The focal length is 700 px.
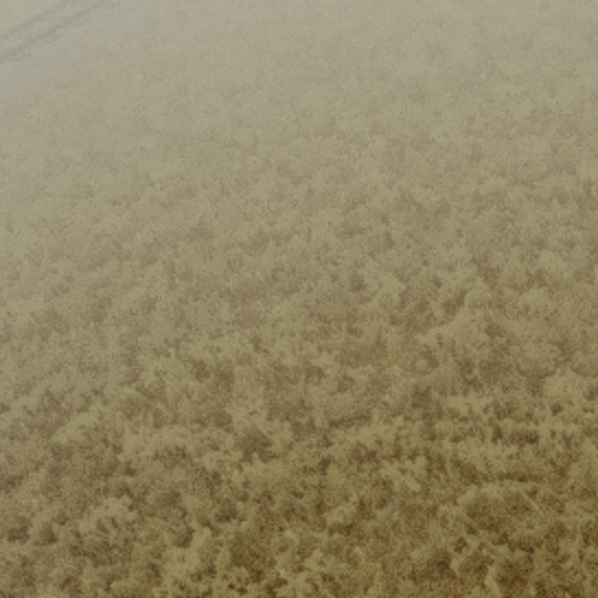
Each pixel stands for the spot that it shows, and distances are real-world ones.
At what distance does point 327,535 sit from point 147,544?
2228 millimetres

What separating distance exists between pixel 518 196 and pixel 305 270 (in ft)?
11.3

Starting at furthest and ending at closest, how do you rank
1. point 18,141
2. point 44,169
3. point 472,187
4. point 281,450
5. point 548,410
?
point 18,141, point 44,169, point 472,187, point 281,450, point 548,410

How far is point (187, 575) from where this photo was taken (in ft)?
25.4

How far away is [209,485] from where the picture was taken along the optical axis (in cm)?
887

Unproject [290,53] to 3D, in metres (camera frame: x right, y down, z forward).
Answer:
(-0.17, -5.86, 16.07)

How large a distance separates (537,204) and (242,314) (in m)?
4.75

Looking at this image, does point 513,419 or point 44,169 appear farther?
point 44,169

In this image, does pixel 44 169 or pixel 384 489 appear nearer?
pixel 384 489

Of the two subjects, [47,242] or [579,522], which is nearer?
[579,522]

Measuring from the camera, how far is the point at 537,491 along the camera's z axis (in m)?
7.46

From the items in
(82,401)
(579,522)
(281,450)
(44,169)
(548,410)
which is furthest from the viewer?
(44,169)

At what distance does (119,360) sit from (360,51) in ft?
28.6

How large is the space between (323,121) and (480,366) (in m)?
6.45

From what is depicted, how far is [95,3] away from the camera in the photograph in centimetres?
2028

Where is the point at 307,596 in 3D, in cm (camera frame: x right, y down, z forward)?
(14, 295, 760)

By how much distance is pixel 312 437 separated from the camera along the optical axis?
8463mm

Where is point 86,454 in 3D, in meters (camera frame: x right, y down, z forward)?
(-2.53, 1.81, 9.19)

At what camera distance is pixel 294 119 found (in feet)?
47.2

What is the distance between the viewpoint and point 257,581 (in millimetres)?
7881

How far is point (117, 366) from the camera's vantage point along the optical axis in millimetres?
10377

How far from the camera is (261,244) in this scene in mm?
11790

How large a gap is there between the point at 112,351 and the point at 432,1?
1144 centimetres
